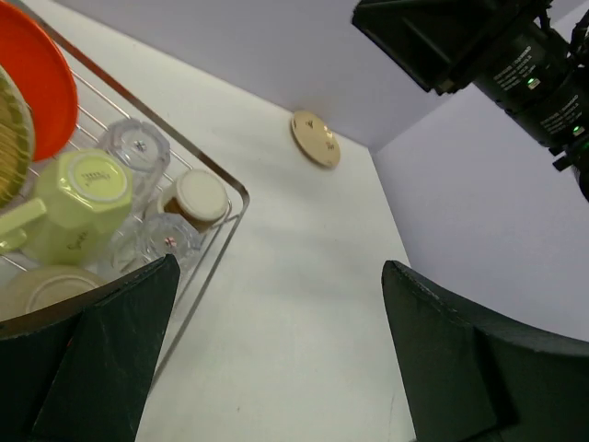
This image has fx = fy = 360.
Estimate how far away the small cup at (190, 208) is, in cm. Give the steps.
True span ≈ 6.2 cm
Edges: (171, 185), (208, 228)
Apparent span = √((208 − 171)² + (228 − 185)²) = 57 px
Distance = focal length × true span / apparent span = 360 × 6.2 / 57 = 39.2 cm
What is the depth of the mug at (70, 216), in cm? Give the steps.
True span ≈ 7.5 cm
Edges: (35, 184), (102, 246)
Apparent span = √((102 − 35)² + (246 − 184)²) = 91 px
Distance = focal length × true span / apparent span = 360 × 7.5 / 91 = 29.7 cm
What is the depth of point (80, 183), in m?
0.29
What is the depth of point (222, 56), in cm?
67.4
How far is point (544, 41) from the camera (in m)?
0.25
